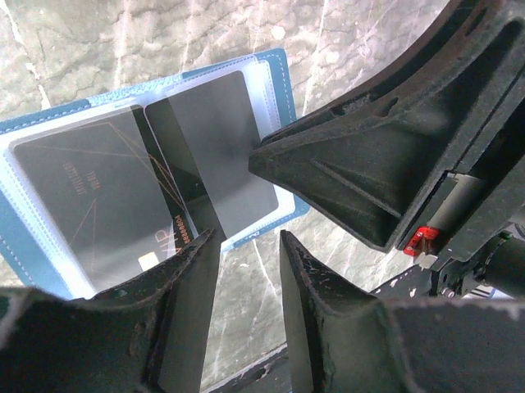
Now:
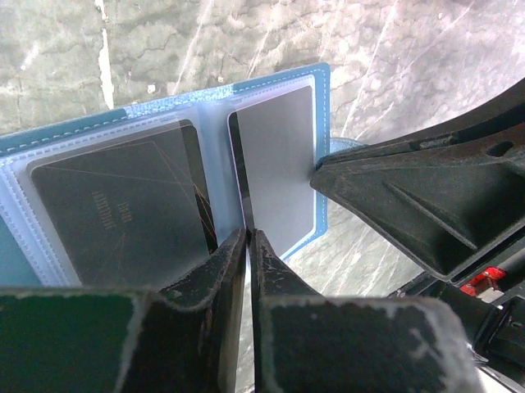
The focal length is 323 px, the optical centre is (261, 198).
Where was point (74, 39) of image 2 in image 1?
[19, 98]
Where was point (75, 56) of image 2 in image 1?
[24, 111]
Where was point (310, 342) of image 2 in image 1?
on the gripper
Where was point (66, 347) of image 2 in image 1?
on the gripper
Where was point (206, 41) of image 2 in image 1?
[129, 69]
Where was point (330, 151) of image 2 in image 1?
hidden
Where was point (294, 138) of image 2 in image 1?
[241, 130]
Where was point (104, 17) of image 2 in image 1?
[37, 76]
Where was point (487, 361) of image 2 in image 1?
out of view
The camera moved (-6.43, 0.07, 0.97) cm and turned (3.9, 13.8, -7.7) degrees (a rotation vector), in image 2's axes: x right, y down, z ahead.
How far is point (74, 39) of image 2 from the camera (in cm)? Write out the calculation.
In image 1: (19, 98)
Lens distortion: small
Without the rotation = (19, 98) rotated by (-3.9, -13.8, 7.7) degrees = (-103, 56)
Shift in x = -103 - 74 = -177 px
Pixels from centre = -103 - 261 = -364 px
Depth = (focal length × move right - pixels from centre × move ahead) / shift = (323 × (-6.43) - (-364) × 0.97) / (-177) = (-2076.89 - (-353.08)) / (-177) = -1723.81 / (-177) = 9.7 cm
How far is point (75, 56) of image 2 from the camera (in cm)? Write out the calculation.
In image 1: (24, 111)
Lens distortion: small
Without the rotation = (24, 111) rotated by (-3.9, -13.8, 7.7) degrees = (-99, 73)
Shift in x = -99 - 75 = -174 px
Pixels from centre = -99 - 261 = -360 px
Depth = (focal length × move right - pixels from centre × move ahead) / shift = (323 × (-6.43) - (-360) × 0.97) / (-174) = (-2076.89 - (-349.2)) / (-174) = -1727.69 / (-174) = 9.9 cm
